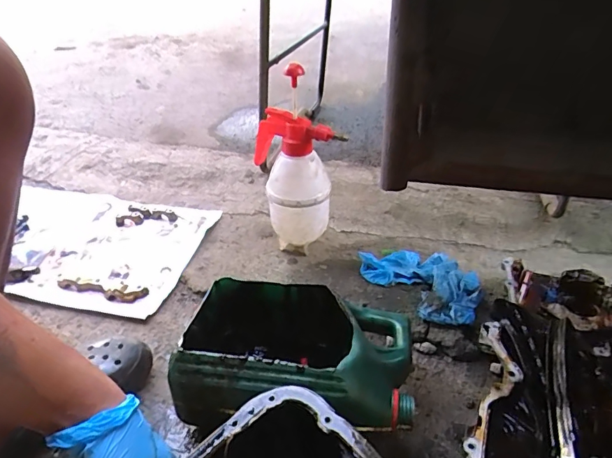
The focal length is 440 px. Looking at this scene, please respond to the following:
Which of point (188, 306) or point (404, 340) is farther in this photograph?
point (188, 306)

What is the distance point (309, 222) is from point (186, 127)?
737mm

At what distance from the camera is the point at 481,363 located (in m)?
0.621

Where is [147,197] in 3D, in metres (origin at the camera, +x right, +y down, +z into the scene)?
(-0.365, -0.073, 1.012)

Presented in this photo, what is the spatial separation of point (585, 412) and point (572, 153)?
1.010 feet

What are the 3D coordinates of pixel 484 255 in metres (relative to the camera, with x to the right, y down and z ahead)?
(0.323, 0.049, 0.793)

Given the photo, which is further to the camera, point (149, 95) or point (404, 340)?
point (149, 95)

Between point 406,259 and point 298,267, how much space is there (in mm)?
192

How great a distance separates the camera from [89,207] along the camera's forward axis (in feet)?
3.247

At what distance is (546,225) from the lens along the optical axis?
835 millimetres

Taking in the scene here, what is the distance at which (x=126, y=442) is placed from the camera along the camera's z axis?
0.309 metres

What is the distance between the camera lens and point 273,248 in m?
0.838

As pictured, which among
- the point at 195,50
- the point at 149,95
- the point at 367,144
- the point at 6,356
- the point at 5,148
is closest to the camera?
the point at 6,356

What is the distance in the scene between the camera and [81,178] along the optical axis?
108.6 centimetres

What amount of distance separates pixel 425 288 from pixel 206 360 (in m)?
0.397

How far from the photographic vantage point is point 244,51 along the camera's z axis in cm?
196.1

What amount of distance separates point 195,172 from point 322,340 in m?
0.610

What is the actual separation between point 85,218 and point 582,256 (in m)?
0.980

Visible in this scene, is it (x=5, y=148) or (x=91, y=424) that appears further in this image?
(x=5, y=148)

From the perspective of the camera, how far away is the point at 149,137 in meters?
1.293

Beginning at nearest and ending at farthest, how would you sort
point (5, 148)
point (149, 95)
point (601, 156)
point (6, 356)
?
point (6, 356) → point (5, 148) → point (601, 156) → point (149, 95)

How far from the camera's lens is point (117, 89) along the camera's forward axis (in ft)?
5.432

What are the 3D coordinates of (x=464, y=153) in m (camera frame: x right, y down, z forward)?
(0.209, -0.100, 0.576)
